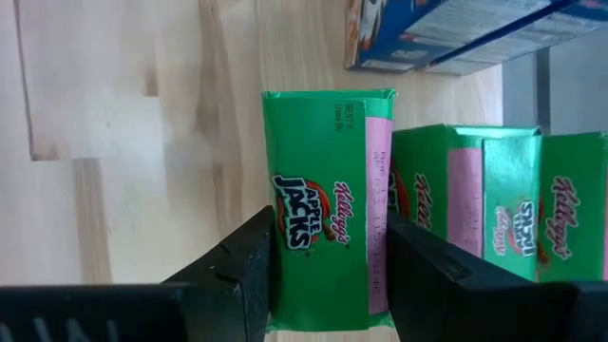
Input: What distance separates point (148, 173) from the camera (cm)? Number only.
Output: 23.6
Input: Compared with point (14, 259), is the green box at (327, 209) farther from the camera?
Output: No
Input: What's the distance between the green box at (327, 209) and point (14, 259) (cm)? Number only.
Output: 25.4
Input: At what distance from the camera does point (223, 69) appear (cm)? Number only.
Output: 24.5
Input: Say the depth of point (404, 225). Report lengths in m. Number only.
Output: 0.087
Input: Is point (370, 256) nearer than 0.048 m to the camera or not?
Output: No
